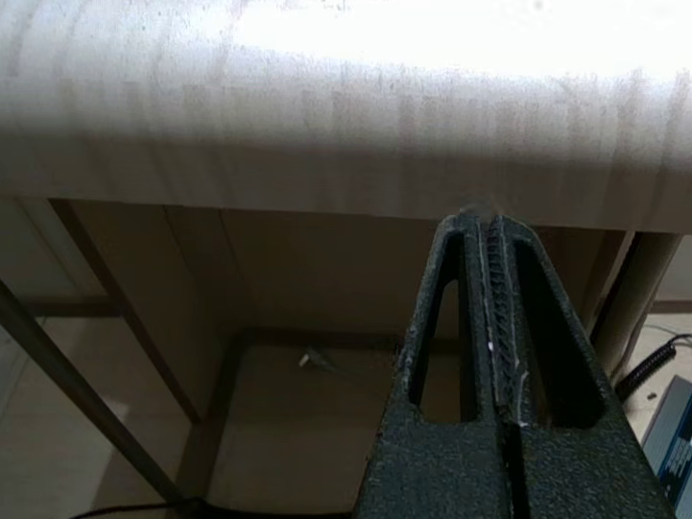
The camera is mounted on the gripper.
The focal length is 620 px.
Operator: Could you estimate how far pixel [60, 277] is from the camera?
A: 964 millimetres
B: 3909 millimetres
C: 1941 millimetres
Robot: A: 964 millimetres
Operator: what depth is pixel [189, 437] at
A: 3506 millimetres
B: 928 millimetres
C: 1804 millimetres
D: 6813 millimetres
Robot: B: 928 millimetres
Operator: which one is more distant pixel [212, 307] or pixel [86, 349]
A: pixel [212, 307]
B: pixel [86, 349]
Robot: B: pixel [86, 349]
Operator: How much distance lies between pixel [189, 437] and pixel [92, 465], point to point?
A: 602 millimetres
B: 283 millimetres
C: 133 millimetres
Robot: C: 133 millimetres
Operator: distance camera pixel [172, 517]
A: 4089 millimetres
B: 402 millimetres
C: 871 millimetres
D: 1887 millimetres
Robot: C: 871 millimetres
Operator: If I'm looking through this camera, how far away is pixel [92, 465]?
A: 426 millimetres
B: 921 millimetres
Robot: B: 921 millimetres
